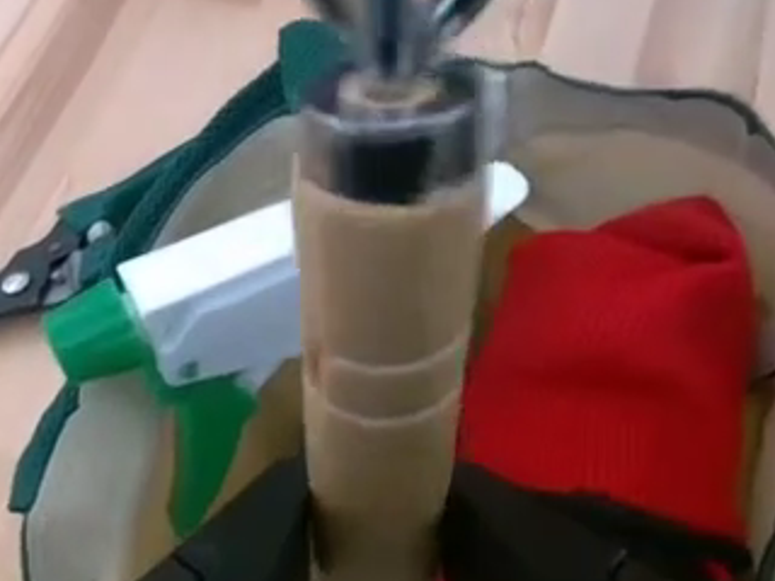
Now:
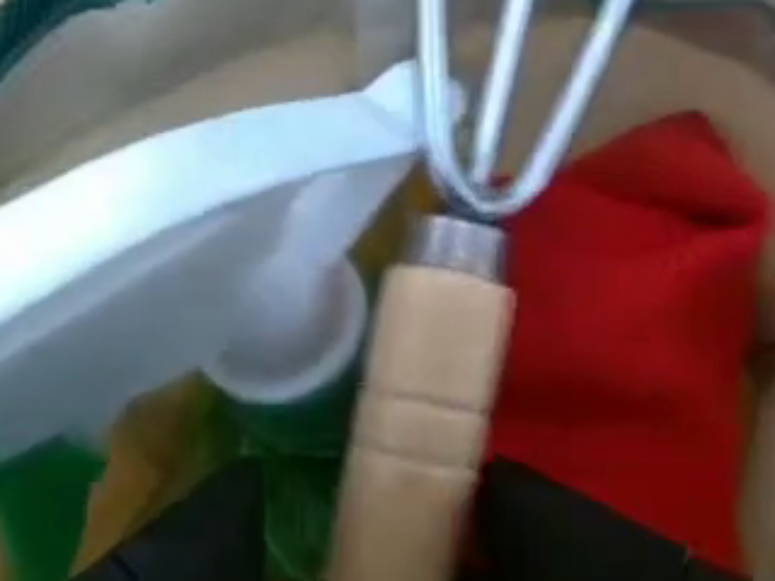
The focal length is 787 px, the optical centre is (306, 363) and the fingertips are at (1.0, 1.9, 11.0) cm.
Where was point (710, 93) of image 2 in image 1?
[718, 184]
